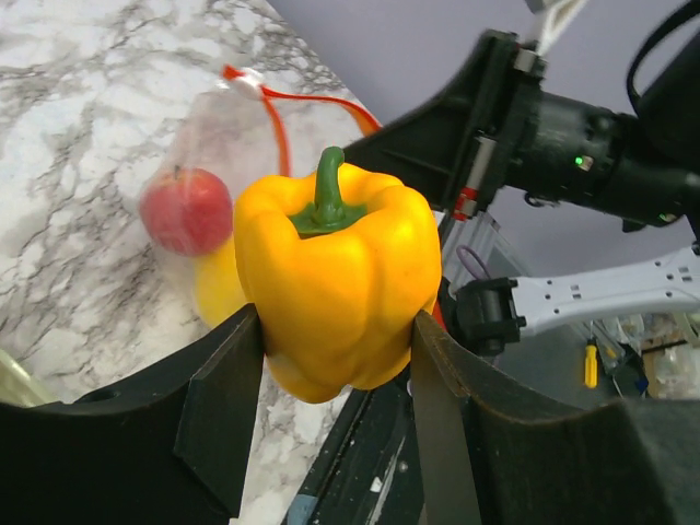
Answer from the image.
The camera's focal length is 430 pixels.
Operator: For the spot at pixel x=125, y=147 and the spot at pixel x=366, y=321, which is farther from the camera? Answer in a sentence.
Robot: The spot at pixel x=125, y=147, it's more distant.
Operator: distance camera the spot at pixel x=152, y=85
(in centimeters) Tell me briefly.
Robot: 50 cm from the camera.
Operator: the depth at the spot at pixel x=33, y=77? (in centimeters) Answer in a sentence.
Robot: That's 43 cm.
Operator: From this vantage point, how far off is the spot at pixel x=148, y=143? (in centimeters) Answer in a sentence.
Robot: It's roughly 47 cm from the lens.
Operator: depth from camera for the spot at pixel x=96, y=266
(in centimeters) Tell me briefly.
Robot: Close to 40 cm.
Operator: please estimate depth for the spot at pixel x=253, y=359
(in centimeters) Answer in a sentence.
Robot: The spot at pixel x=253, y=359 sits about 13 cm away.
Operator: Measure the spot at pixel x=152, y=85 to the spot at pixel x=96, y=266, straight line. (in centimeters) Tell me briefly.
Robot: About 24 cm apart.
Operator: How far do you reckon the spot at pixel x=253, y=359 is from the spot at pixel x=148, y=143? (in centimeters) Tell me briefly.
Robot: Estimated: 43 cm.
